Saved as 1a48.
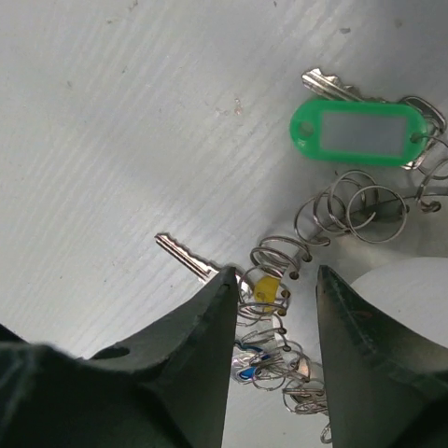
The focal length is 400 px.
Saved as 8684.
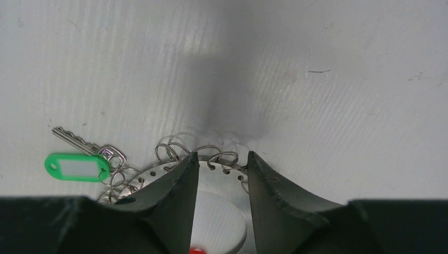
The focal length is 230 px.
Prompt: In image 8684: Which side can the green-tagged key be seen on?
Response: left

